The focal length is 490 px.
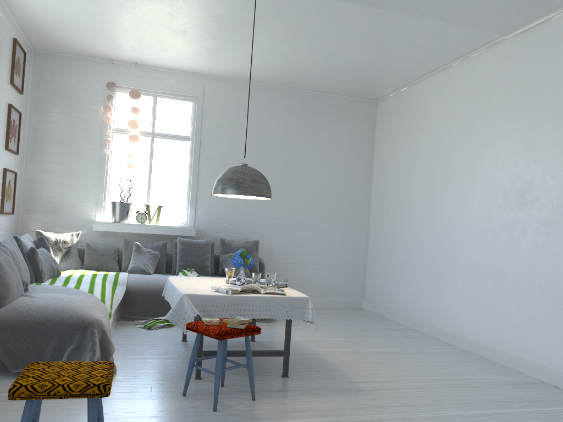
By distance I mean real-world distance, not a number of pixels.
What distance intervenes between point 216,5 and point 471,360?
477 centimetres

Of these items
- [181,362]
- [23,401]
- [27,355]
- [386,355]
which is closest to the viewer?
[23,401]

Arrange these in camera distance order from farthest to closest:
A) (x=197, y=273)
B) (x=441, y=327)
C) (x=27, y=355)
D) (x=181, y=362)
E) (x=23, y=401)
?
(x=197, y=273)
(x=441, y=327)
(x=181, y=362)
(x=27, y=355)
(x=23, y=401)

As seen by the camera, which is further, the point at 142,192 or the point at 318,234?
the point at 318,234

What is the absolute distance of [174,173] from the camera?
25.5ft

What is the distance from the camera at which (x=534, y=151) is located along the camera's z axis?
5076mm

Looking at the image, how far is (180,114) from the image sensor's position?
25.6 feet

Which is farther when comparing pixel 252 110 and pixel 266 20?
pixel 252 110

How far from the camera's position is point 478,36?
18.5 feet

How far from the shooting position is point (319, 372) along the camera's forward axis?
4.50 m

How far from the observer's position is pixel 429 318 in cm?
666

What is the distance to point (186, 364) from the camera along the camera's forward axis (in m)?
4.48

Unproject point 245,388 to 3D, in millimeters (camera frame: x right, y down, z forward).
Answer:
(-290, 1362, 3928)

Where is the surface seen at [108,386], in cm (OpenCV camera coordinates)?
(-78, 75, 220)

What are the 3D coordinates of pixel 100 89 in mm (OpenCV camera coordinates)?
(-2748, -1981, 7394)

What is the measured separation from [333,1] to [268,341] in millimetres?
3756

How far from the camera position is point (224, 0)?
5.18 meters

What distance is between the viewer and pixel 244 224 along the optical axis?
26.3 feet

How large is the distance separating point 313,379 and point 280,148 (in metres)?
4.69

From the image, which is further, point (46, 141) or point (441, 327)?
point (46, 141)

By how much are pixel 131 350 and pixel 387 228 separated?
4650mm

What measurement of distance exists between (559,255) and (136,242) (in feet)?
17.4

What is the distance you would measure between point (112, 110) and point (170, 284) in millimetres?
3856
